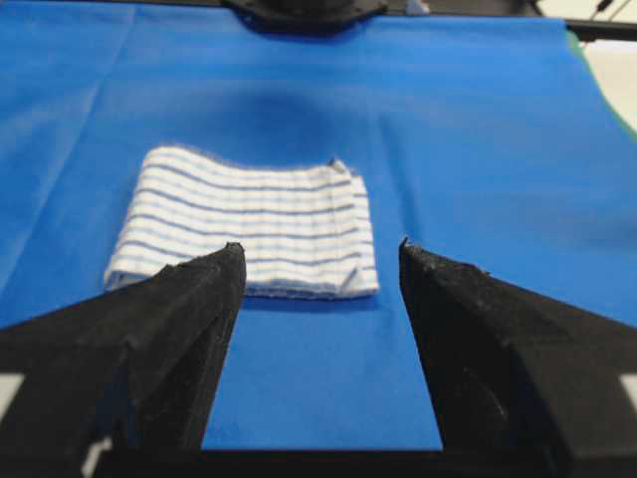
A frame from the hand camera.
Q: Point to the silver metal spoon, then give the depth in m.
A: I don't see any silver metal spoon in this image.
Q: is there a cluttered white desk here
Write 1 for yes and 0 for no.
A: 0
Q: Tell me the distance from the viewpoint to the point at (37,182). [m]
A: 0.513 meters
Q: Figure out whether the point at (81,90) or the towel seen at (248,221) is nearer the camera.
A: the towel seen at (248,221)
